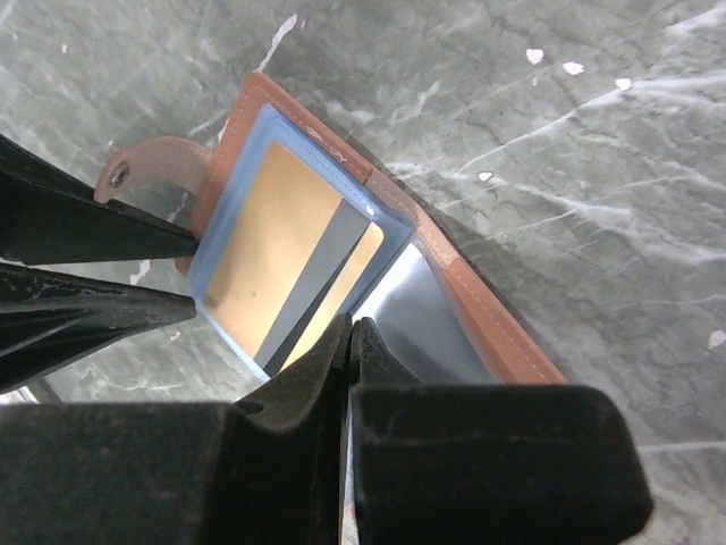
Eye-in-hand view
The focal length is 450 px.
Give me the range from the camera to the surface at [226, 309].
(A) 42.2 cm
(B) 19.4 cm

(B)

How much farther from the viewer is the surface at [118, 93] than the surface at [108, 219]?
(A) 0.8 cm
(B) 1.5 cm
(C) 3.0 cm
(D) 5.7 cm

(C)

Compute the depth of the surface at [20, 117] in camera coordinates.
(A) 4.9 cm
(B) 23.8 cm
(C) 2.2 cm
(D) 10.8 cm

(B)

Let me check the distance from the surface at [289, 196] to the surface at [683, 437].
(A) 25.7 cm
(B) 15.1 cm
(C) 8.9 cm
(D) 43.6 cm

(B)

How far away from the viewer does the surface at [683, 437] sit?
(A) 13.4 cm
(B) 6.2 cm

(A)

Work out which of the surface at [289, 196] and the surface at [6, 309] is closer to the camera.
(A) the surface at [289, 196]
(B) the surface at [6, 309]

(B)

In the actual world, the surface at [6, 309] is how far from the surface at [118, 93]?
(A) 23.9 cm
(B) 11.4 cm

(B)

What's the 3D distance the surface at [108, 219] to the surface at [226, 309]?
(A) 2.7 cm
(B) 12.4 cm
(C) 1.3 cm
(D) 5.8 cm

(D)

